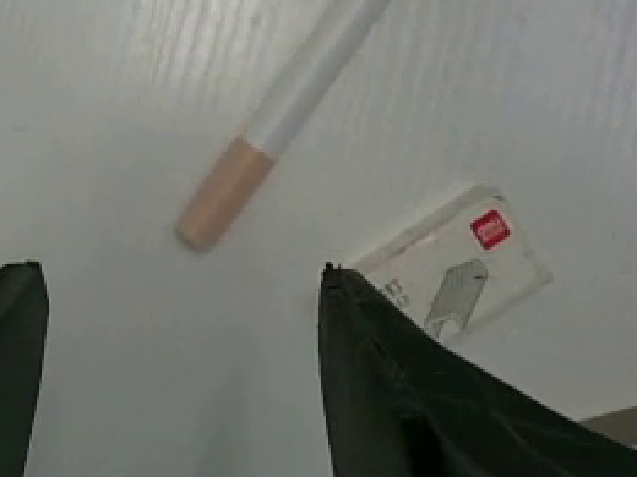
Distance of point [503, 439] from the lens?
8.5 cm.
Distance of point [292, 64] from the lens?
26.1 cm.
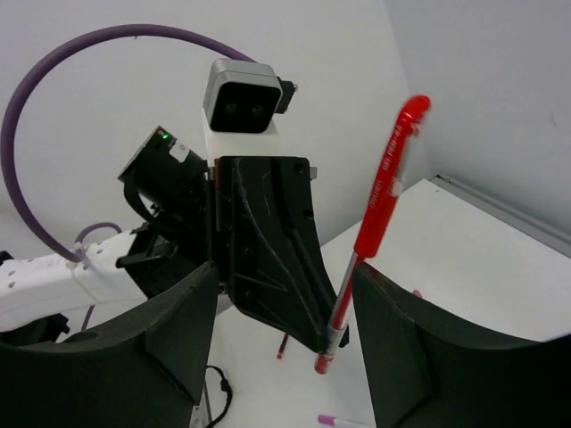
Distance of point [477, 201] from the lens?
79.2 cm.
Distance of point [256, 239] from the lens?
21.5 cm.
